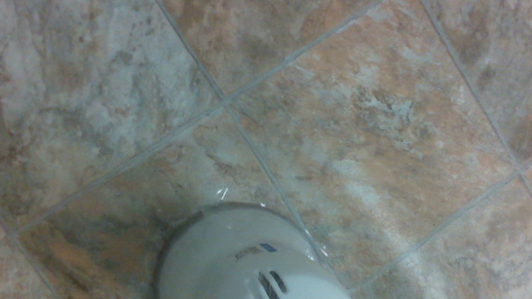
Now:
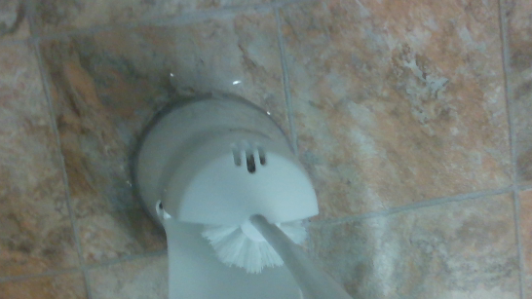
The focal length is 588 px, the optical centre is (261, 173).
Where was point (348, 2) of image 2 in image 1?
[290, 72]
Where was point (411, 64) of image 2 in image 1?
[373, 102]
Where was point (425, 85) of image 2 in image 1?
[394, 114]
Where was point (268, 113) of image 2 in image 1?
[262, 205]
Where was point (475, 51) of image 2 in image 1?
[425, 63]
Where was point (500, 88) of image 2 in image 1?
[462, 86]
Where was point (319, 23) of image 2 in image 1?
[273, 103]
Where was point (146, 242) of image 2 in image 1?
out of view
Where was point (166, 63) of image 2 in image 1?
[147, 202]
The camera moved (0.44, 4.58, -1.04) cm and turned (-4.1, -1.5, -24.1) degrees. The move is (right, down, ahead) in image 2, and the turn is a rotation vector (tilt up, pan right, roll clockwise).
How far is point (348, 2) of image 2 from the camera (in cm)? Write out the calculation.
Match in image 1: (290, 72)
Lens distortion: small
With the camera's turn undone = (290, 72) rotated by (4.1, 1.5, 24.1) degrees = (354, 53)
Shift in y = 53 - 2 = 51 px
Pixels from centre = 53 - 173 = -120 px
Depth = (focal length * move down - pixels from centre * move ahead) / shift = (588 * 4.58 - (-120) * (-1.04)) / 51 = (2693.04 - 124.8) / 51 = 2568.24 / 51 = 50.4 cm
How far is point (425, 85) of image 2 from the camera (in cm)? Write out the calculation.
Match in image 1: (394, 114)
Lens distortion: small
With the camera's turn undone = (394, 114) rotated by (4.1, 1.5, 24.1) degrees = (432, 136)
Shift in y = 136 - 85 = 51 px
Pixels from centre = 136 - 173 = -37 px
Depth = (focal length * move down - pixels from centre * move ahead) / shift = (588 * 4.58 - (-37) * (-1.04)) / 51 = (2693.04 - 38.48) / 51 = 2654.56 / 51 = 52.1 cm
